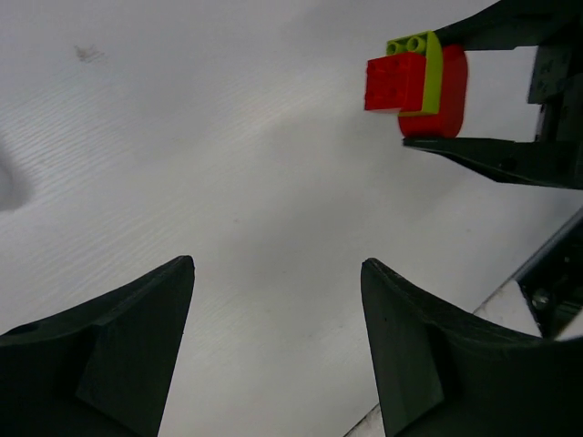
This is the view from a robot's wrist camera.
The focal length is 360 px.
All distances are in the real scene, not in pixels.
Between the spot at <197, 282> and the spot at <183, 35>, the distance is 211 millimeters.
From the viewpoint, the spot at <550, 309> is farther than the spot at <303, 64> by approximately 137 millimeters.
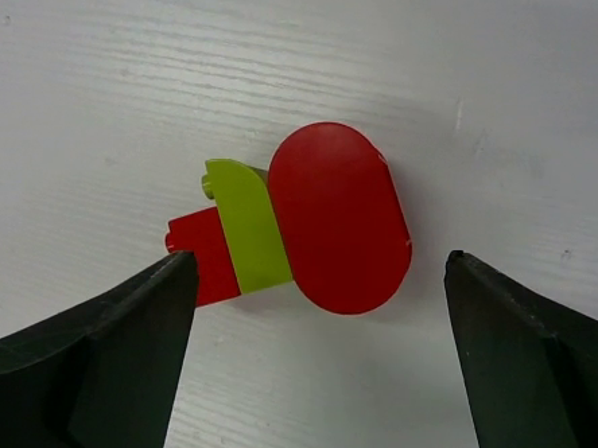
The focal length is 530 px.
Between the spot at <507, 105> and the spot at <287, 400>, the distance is 138 millimeters.
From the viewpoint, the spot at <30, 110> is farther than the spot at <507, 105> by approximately 49 millimeters.
